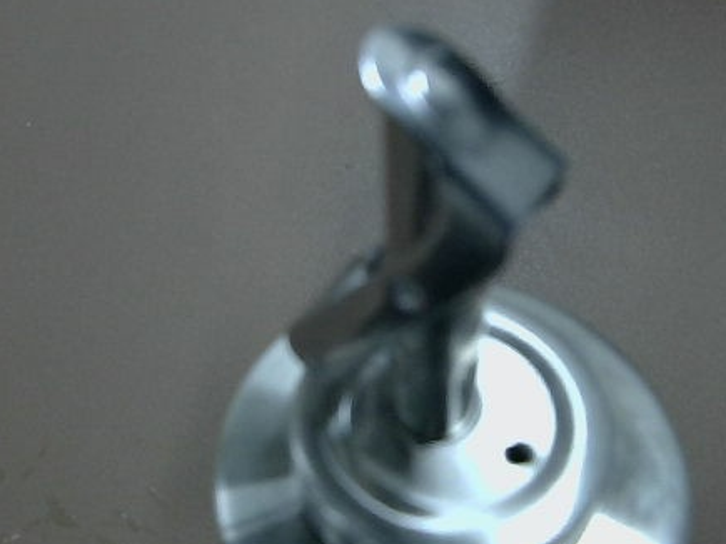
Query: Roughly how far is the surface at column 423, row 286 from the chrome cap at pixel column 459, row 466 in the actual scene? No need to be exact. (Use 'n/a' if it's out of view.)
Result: 6 centimeters
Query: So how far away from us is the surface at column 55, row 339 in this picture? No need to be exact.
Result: 25 centimeters
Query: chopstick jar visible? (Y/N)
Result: N
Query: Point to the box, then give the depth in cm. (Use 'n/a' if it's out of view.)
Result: n/a
